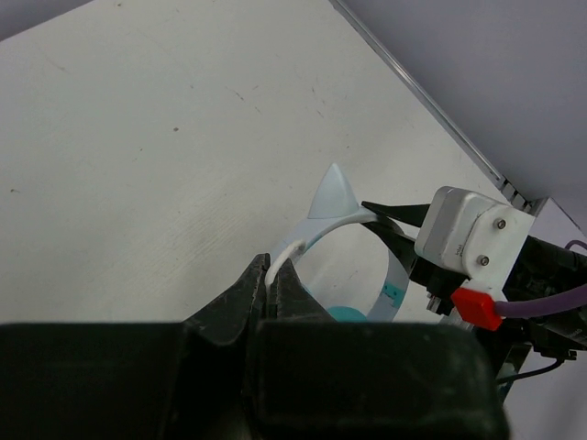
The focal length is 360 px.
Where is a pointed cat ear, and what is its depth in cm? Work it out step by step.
Pixel: (335, 201)
Endpoints: (317, 189), (357, 202)
Apparent size = sqrt((357 - 317)**2 + (202 - 189)**2) = 42 px
True size ~ 3.7 cm
Depth = focal length * true size / apparent size = 360 * 3.7 / 42 = 31.7 cm
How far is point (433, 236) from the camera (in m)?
0.19
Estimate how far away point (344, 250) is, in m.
0.54
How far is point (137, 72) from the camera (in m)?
0.50
